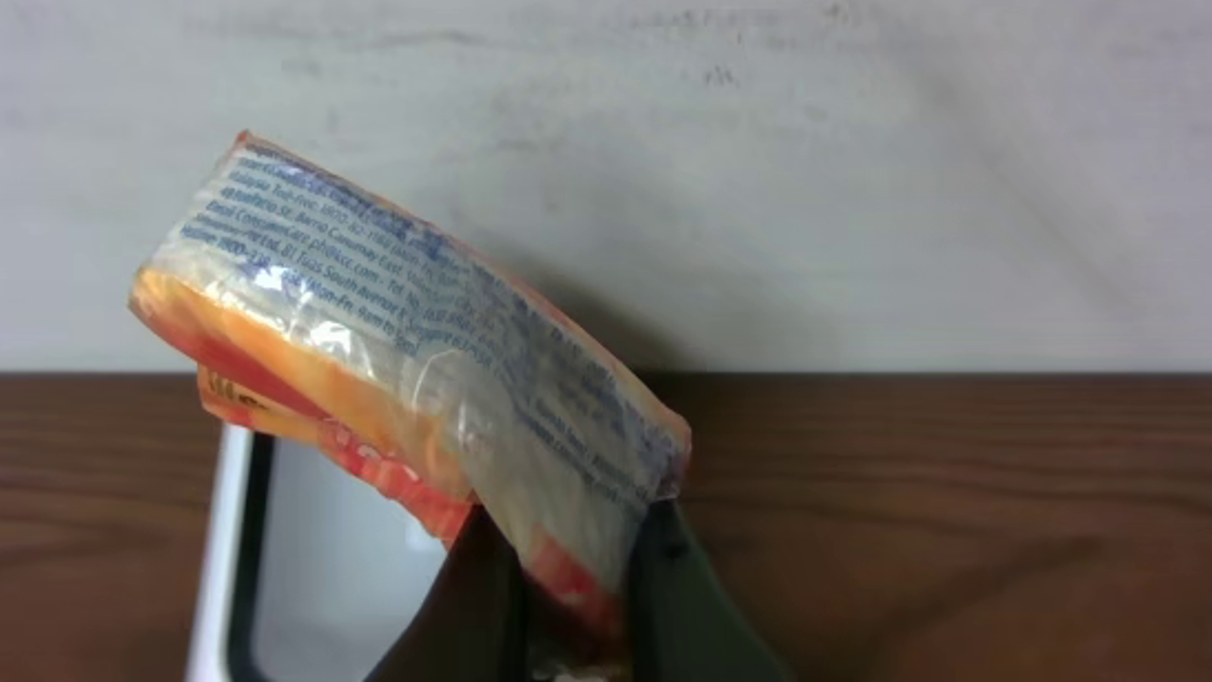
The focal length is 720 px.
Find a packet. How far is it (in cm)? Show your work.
Position in the image: (379, 350)
Endpoints: (170, 232), (648, 503)
Span in pixels = √((648 − 170)² + (503 − 232)²) = 549 px
Physical span ≈ 6.1 cm
Distance = focal length × physical span ÷ span in pixels = 720 × 6.1 ÷ 549 = 8.0 cm
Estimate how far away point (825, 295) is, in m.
0.239
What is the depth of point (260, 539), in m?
0.159
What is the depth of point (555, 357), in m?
0.082
